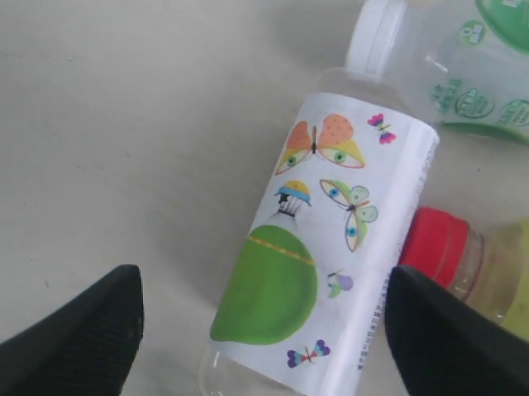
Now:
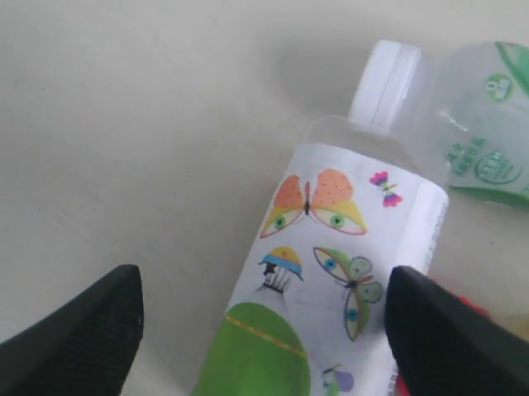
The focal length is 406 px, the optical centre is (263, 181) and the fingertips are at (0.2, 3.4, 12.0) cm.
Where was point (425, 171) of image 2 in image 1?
[416, 111]
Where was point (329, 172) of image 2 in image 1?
[333, 116]
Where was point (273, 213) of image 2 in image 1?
[285, 153]
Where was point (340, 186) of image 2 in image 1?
[343, 128]
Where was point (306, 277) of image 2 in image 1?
[313, 204]
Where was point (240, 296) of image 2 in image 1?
[260, 221]
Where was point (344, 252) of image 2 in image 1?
[345, 182]
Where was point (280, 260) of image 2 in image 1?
[292, 191]
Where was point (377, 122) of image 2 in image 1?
[370, 70]
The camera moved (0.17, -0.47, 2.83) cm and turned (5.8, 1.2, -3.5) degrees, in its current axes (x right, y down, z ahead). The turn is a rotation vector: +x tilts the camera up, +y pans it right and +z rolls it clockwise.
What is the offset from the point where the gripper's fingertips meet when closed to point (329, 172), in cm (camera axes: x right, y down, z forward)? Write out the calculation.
In image 1: (333, 116)
Lens distortion: small
Corrected for the turn = (333, 116) rotated by (-5.8, -1.2, 3.5) degrees = (326, 162)
Shift in y = 162 − 172 = -10 px
Pixels from centre = 162 − 181 = -19 px
Depth = (focal length × move down − pixels from centre × move ahead) ÷ shift = (406 × (-0.47) − (-19) × 2.83) ÷ (-10) = (-190.82 − (-53.77)) ÷ (-10) = -137.05 ÷ (-10) = 13.7 cm
Right of the camera = (x − centre x) × depth ÷ focal length = (329 − 263) × 13.7 ÷ 406 = 2.2 cm
Down from the camera = (y − centre y) × depth ÷ focal length = (172 − 181) × 13.7 ÷ 406 = -0.3 cm
Offset = (right, down, depth) − fingertips = (2.2, -0.3, 13.7) − (0.2, 3.4, 12.0) = (2.0, -3.7, 1.7) cm
Between the fingers? no
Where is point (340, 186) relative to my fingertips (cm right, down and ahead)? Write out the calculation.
In image 1: (343, 128)
Lens distortion: small
Corrected for the turn = (343, 128) rotated by (-5.8, -1.2, 3.5) degrees = (335, 174)
Shift in y = 174 − 186 = -12 px
Pixels from centre = 174 − 181 = -7 px
Depth = (focal length × move down − pixels from centre × move ahead) ÷ shift = (406 × (-0.47) − (-7) × 2.83) ÷ (-12) = (-190.82 − (-19.81)) ÷ (-12) = -171.01 ÷ (-12) = 14.3 cm
Right of the camera = (x − centre x) × depth ÷ focal length = (340 − 263) × 14.3 ÷ 406 = 2.7 cm
Down from the camera = (y − centre y) × depth ÷ focal length = (186 − 181) × 14.3 ÷ 406 = 0.2 cm
Offset = (right, down, depth) − fingertips = (2.7, 0.2, 14.3) − (0.2, 3.4, 12.0) = (2.5, -3.2, 2.3) cm
Between the fingers? no
